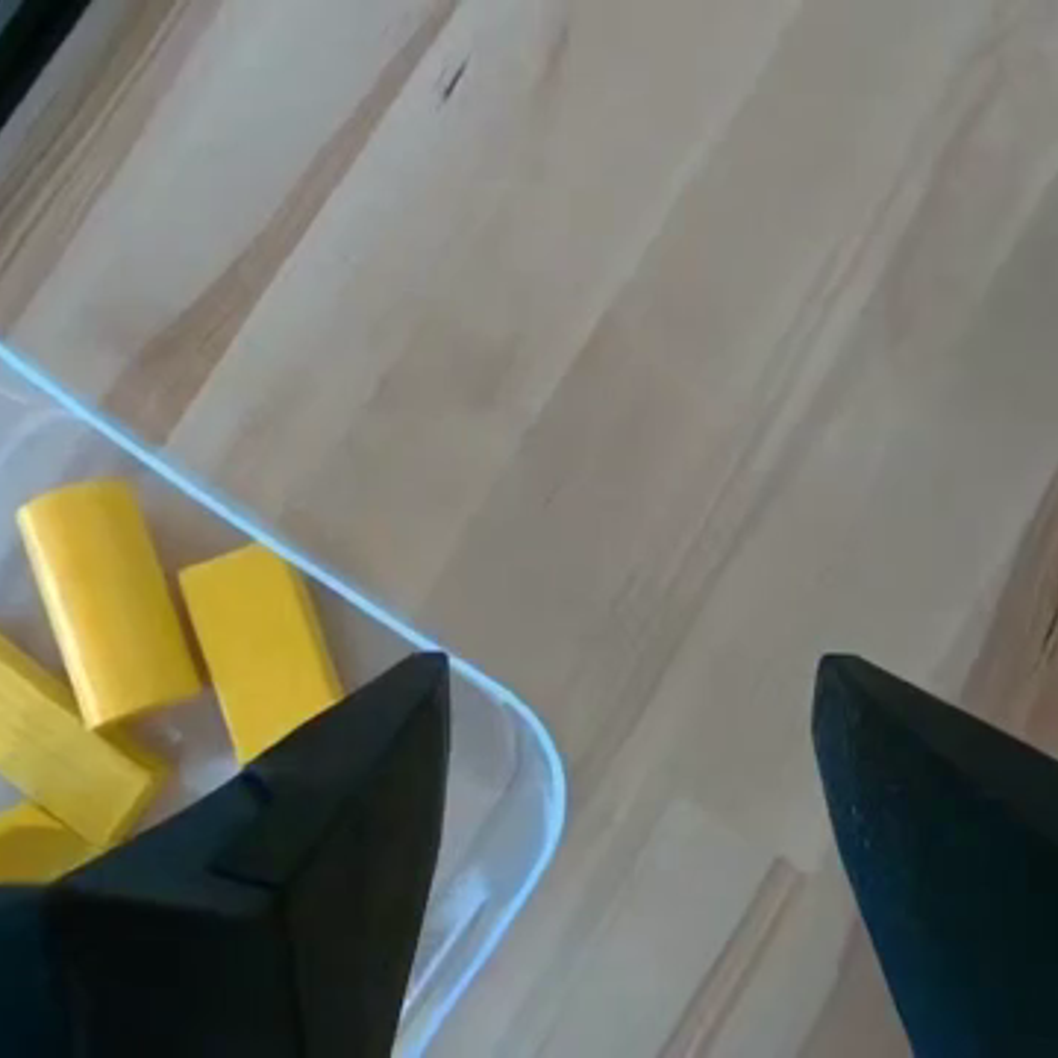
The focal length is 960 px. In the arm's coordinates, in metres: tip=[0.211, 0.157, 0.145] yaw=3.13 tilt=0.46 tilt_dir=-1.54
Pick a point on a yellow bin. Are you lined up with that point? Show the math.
Yellow bin: at (113, 603)
Spot straight below the gripper: (611, 668)
Error right in the image ~ -0.129 m
Error up in the image ~ 0.017 m
Image right, in the arm's axes = (cos(yaw), sin(yaw)) = (cos(3.13), sin(3.13)) = (-1.000, 0.012)
Image up, in the arm's axes = (-sin(yaw), cos(yaw)) = (-0.012, -1.000)
Move = error right * image right + error up * image up = -0.129 * (-1.000, 0.012) + 0.017 * (-0.012, -1.000) = (0.129, -0.019) m
Target = tip + move = (0.211, 0.157) + (0.129, -0.019) = (0.340, 0.138) m
Distance to move = sqrt(0.129**2 + (-0.019)**2) = 0.130 m
Lined up (within 0.02 m)? 0.130 >= 0.02, so no
